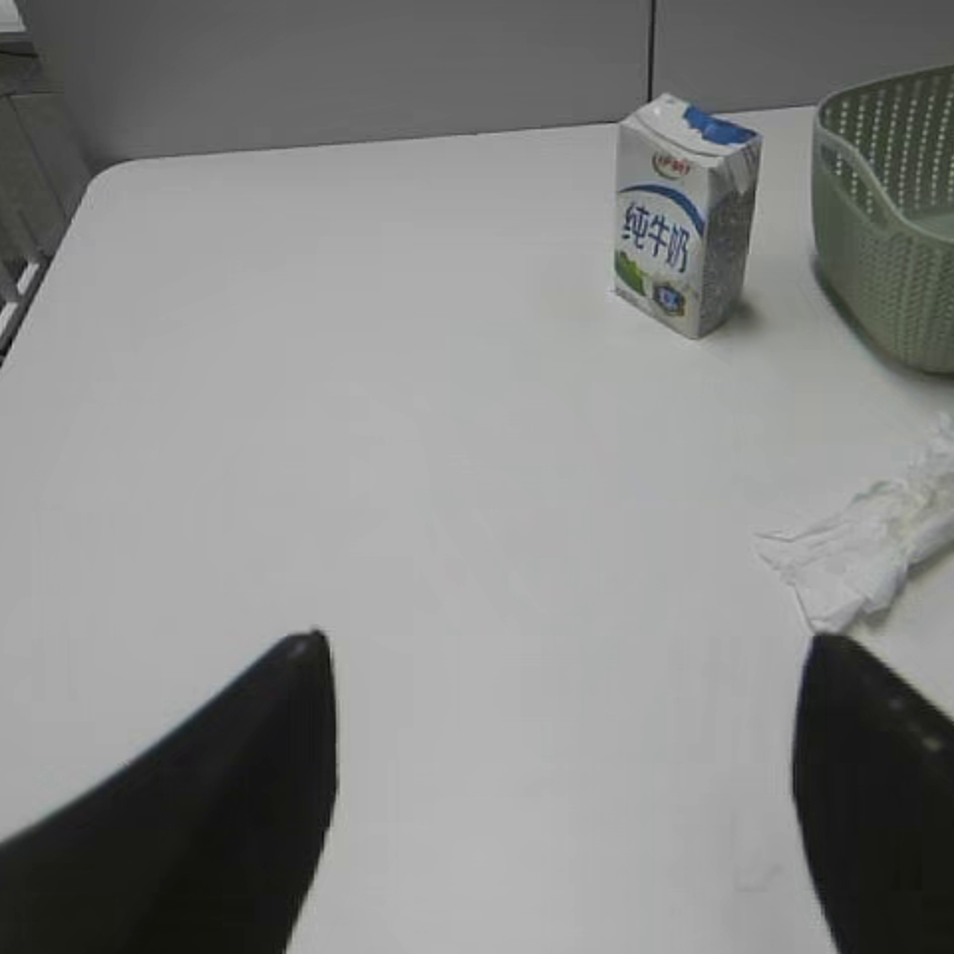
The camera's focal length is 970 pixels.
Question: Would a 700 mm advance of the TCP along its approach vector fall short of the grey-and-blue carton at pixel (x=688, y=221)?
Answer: No

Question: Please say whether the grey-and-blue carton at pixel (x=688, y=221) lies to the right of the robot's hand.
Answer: Yes

